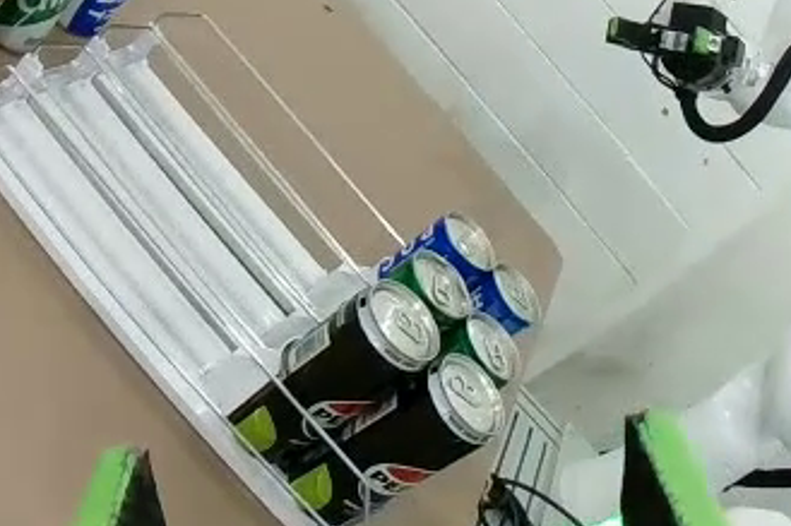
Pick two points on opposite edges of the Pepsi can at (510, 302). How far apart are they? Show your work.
True size ≈ 4.7 cm
Edge pixels: (486, 278), (532, 324)
Apparent size = sqrt((532 - 486)^2 + (324 - 278)^2) = 65 px
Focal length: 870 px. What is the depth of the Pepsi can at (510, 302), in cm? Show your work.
Depth = focal length * true size / apparent size = 870 * 4.7 / 65 = 62.9 cm
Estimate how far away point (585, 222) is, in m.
2.094
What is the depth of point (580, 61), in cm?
199.5
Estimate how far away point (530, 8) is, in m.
1.997
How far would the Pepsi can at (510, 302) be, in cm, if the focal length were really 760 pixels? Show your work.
Depth = focal length * true size / apparent size = 760 * 4.7 / 65 = 55.0 cm
